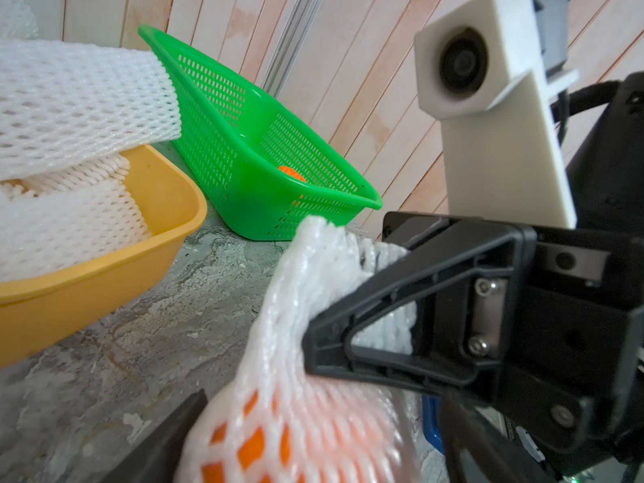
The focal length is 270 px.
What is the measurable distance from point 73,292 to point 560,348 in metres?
0.19

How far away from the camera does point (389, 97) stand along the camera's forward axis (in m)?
0.61

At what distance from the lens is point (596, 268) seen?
0.09m

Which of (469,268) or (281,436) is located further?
(469,268)

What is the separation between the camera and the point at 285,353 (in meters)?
0.08

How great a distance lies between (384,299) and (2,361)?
0.531ft

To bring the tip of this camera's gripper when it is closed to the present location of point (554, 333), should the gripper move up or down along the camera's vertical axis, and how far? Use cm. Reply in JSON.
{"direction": "up", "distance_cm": 2.3}

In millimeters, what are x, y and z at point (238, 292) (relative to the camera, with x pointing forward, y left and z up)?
(242, 74, -43)

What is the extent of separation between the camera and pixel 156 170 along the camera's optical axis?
208mm

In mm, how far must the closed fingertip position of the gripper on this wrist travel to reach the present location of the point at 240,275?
184

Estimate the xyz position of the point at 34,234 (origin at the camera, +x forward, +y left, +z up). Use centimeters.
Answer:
(13.5, 14.3, 0.3)

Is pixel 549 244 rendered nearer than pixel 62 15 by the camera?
Yes

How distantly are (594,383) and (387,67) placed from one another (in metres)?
0.65

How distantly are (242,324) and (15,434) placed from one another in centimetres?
12.5

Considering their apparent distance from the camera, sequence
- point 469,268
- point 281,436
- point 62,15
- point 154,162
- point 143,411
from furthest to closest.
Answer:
point 62,15 > point 154,162 > point 143,411 > point 469,268 > point 281,436

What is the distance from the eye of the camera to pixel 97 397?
135 millimetres

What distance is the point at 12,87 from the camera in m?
0.14

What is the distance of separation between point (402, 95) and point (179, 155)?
18.58 inches

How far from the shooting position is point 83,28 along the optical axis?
391 mm

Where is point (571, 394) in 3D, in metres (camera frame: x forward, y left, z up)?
(0.085, -0.079, -0.045)

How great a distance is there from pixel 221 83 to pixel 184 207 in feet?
1.22

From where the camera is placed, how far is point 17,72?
14.1cm

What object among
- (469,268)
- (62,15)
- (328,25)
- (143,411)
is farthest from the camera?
(328,25)

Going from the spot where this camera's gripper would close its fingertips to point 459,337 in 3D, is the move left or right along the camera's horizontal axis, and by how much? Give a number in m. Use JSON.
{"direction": "right", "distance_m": 0.050}

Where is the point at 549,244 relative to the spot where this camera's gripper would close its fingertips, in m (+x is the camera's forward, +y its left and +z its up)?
(0.000, -0.079, 0.051)

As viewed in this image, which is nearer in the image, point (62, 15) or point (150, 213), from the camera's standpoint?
point (150, 213)

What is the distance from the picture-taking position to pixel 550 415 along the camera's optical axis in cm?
8.8
